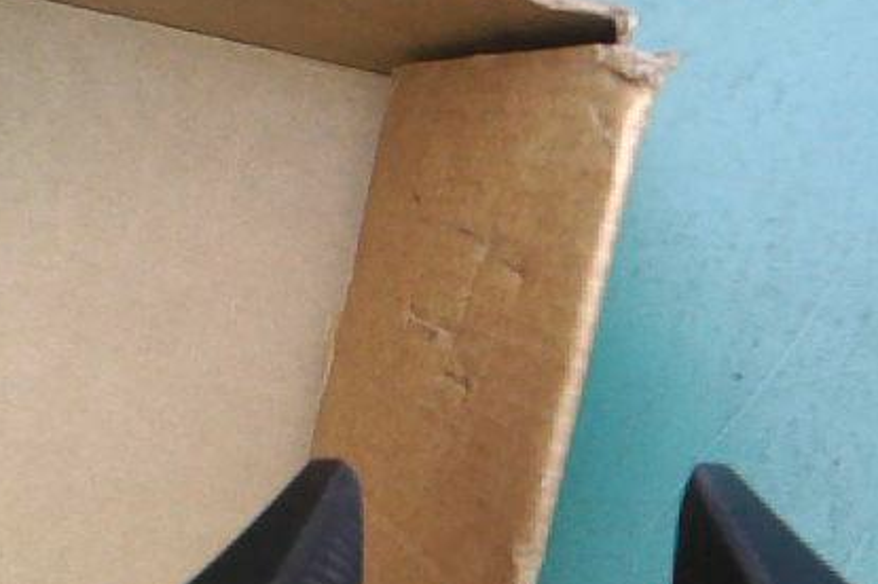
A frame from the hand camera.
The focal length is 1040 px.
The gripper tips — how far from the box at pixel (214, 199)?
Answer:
Around 17.0 cm to the box.
